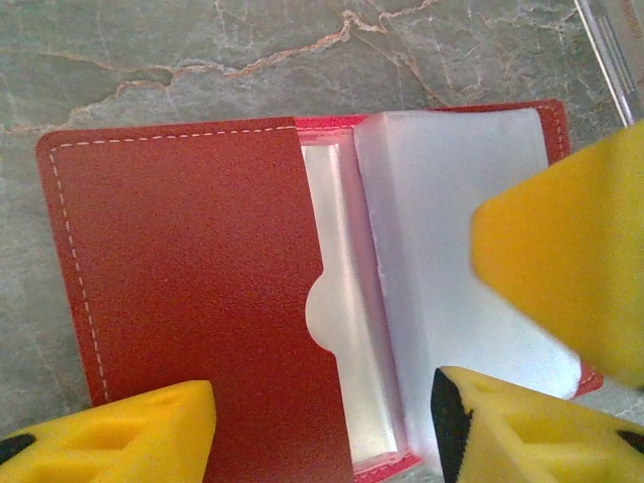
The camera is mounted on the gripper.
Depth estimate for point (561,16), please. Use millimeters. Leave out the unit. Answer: 146
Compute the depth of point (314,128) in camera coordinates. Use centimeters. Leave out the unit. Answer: 11
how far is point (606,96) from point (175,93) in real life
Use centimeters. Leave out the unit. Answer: 16
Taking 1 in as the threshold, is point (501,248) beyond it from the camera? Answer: Yes
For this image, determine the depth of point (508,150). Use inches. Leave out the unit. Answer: 5
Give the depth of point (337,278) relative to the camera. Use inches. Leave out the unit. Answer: 4
